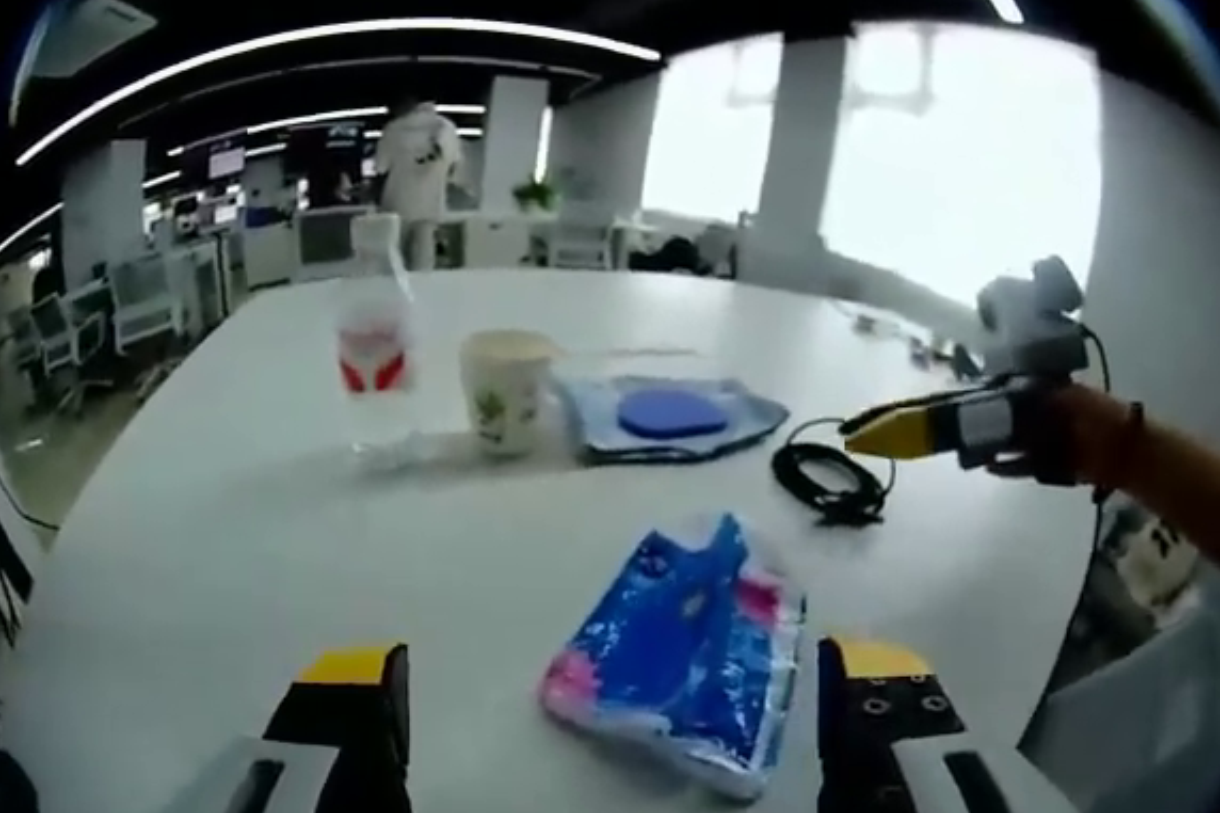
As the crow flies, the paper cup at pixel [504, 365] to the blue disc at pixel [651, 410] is 0.161 m.
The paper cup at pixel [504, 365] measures 0.054 m across.
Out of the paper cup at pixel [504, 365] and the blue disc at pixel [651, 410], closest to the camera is the paper cup.
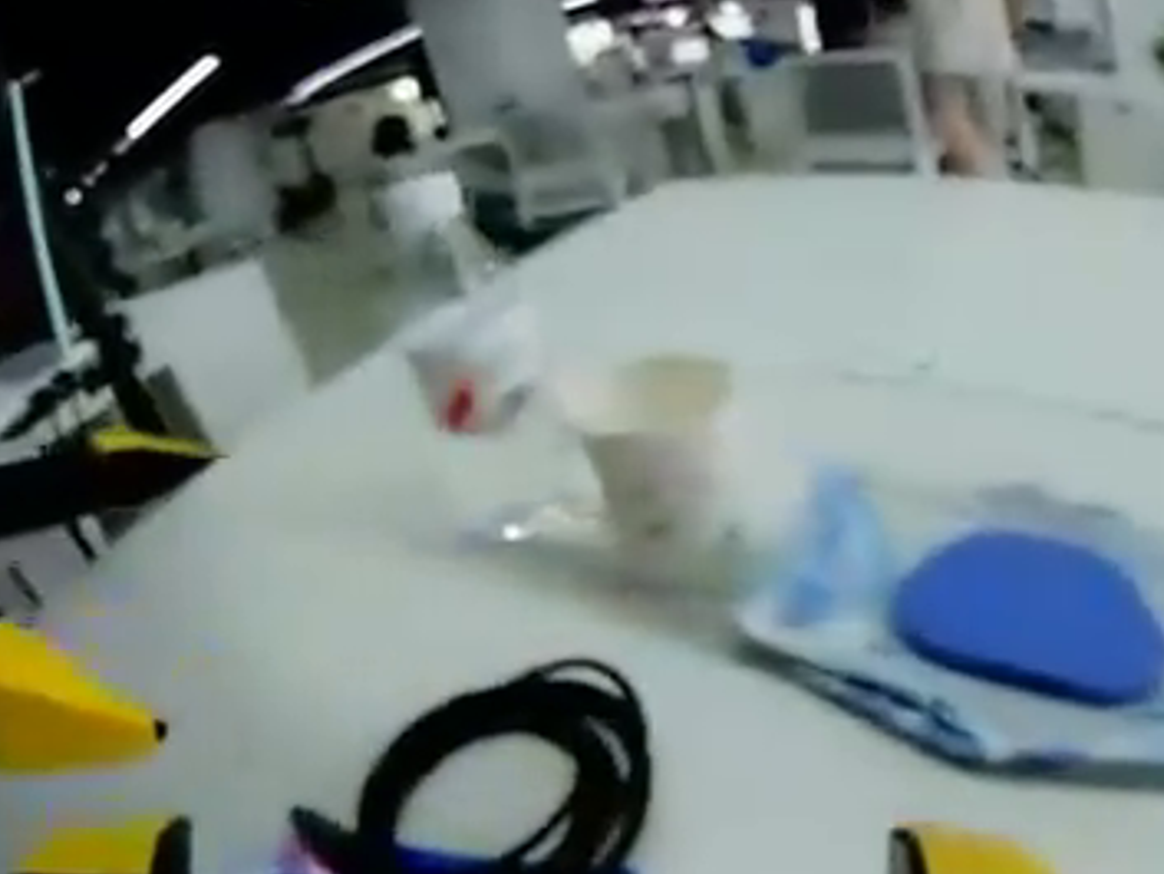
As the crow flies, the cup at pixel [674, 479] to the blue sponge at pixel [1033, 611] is 0.145 m.
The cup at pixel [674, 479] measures 0.050 m across.
